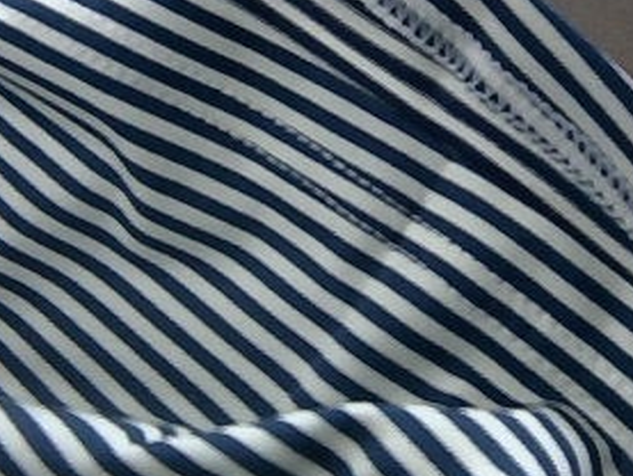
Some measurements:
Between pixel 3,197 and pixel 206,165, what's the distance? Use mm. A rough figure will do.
approx. 42 mm
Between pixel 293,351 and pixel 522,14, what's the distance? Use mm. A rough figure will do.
approx. 71 mm
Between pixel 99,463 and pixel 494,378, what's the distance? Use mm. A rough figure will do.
approx. 67 mm
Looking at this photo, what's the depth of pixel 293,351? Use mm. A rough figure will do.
approx. 188 mm
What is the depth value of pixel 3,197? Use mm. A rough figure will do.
approx. 208 mm
